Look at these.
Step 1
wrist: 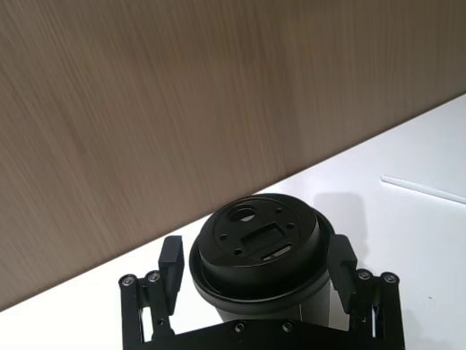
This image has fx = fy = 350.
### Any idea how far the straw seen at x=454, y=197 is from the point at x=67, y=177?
about 38.6 centimeters

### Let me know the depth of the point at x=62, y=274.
about 37.8 centimeters

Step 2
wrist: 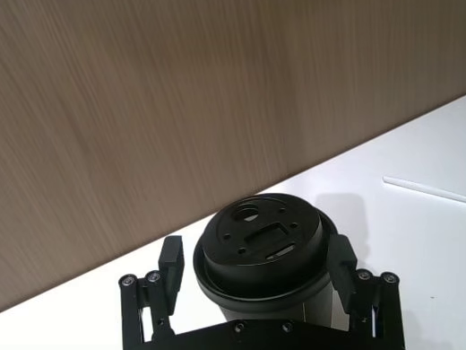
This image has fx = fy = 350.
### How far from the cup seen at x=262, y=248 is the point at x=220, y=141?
about 22.0 centimeters

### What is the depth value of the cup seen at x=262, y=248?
about 19.4 centimeters

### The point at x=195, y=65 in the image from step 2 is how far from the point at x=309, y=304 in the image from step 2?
about 25.5 centimeters

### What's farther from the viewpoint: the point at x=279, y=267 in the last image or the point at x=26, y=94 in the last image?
the point at x=26, y=94 in the last image

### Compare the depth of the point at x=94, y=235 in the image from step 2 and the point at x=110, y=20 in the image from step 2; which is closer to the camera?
the point at x=110, y=20 in the image from step 2

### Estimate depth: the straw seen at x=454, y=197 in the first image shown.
about 35.0 centimeters

